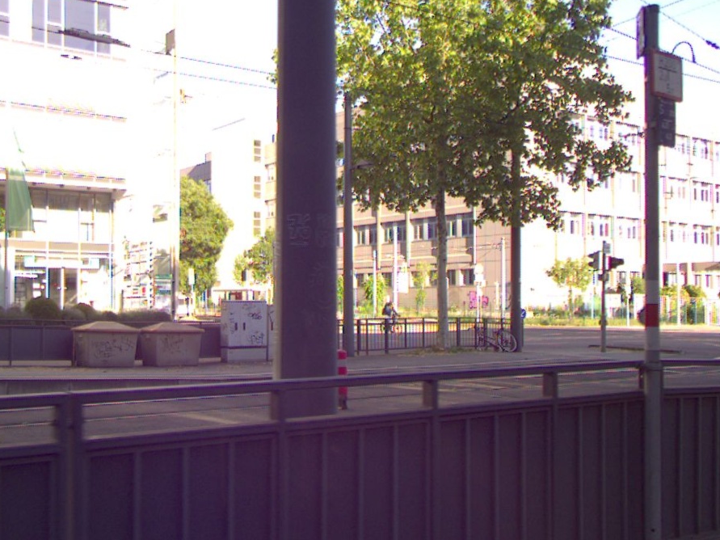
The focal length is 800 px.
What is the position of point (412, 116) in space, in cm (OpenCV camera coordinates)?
(126, -383, 2132)

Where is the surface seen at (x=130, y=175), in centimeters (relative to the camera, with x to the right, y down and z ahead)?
(-1212, -487, 4085)

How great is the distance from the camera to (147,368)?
14.2m

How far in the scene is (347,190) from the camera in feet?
84.4

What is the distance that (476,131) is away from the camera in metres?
22.7

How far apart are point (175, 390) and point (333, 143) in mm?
9585

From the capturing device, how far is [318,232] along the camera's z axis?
3664 mm

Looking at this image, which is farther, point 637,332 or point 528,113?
point 528,113

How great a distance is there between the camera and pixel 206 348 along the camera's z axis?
62.8ft

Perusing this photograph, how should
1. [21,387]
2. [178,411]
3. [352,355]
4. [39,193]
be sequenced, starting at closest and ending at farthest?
[178,411] → [21,387] → [352,355] → [39,193]

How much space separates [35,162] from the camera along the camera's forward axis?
124ft

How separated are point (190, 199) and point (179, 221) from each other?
2249mm

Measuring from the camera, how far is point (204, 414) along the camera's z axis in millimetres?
10099

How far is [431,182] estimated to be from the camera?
22580mm

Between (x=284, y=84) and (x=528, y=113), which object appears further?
(x=528, y=113)

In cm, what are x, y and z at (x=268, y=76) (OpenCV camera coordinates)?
(-43, -86, 369)

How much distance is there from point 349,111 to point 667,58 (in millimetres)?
19154

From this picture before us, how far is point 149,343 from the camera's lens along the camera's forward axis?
17.1m

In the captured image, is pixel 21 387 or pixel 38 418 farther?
pixel 21 387

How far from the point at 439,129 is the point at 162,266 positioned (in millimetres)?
29811

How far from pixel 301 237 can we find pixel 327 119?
1.73 ft

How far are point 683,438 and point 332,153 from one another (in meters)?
2.12

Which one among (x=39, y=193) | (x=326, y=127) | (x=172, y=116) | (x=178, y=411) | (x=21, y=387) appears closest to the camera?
(x=326, y=127)
